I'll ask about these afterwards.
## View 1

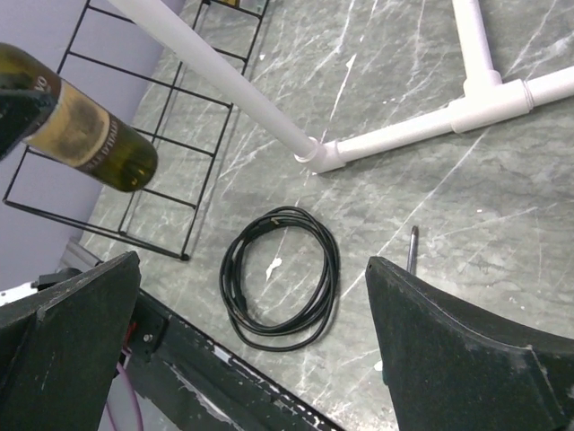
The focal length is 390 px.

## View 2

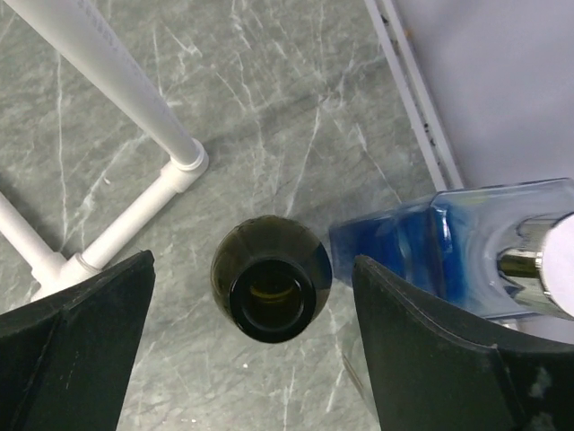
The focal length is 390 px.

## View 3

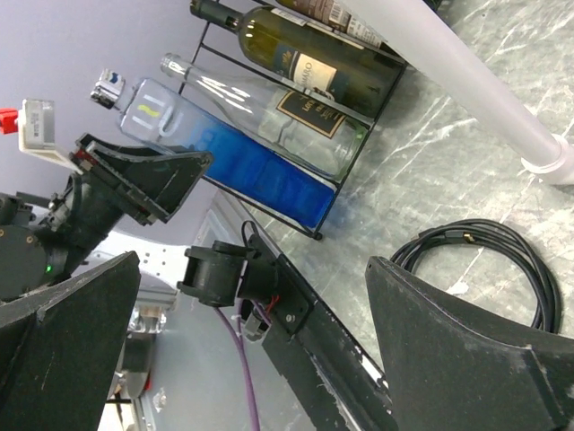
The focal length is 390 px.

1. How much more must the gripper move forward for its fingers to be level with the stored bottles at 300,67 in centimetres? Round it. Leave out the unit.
37
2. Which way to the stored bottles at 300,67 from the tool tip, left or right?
right
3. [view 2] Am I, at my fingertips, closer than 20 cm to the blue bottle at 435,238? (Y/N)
Y
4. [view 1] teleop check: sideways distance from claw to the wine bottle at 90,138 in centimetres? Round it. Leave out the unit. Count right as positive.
-18
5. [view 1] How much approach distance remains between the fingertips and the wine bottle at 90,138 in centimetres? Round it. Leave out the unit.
23
